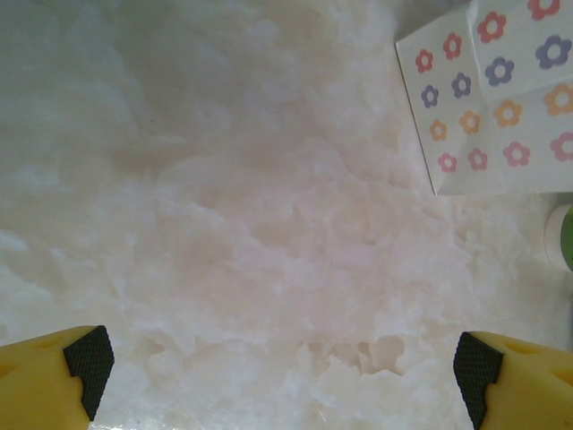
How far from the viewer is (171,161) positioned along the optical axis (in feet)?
0.605

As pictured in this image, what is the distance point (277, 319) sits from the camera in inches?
8.16

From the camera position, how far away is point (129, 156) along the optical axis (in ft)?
0.578

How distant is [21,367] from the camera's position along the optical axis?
69 mm

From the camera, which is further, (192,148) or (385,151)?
(385,151)

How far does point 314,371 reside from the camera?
0.217 m

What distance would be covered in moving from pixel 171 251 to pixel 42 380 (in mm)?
116

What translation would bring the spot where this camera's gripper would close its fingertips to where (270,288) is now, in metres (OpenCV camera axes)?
(-0.006, 0.007, 0.112)

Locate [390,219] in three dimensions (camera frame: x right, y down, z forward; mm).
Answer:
(75, 1, 241)

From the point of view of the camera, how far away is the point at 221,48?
0.639 ft

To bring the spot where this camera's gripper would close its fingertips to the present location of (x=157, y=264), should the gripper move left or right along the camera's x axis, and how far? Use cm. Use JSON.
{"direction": "left", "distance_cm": 6.4}

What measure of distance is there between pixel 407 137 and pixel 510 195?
0.117 meters

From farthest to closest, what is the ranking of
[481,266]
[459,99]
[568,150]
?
1. [481,266]
2. [459,99]
3. [568,150]

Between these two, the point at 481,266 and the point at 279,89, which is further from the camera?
the point at 481,266

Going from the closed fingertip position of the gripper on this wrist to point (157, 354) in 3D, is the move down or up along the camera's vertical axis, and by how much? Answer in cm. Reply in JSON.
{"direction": "down", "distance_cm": 3.6}

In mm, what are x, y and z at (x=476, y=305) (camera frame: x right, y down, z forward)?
(154, 68, 273)

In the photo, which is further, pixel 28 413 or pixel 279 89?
pixel 279 89

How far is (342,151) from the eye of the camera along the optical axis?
226 millimetres

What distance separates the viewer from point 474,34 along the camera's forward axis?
19.0 centimetres

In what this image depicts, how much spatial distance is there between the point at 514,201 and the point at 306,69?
0.688 ft

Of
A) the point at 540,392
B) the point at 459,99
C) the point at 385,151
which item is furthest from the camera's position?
the point at 385,151

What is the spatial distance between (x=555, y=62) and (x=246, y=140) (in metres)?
0.156

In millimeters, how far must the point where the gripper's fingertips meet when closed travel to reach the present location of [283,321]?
118

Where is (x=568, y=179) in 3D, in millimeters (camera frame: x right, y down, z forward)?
(145, -19, 175)

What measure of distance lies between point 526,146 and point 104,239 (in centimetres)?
22.3

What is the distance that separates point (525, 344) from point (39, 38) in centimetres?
21.9

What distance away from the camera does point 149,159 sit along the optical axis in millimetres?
180
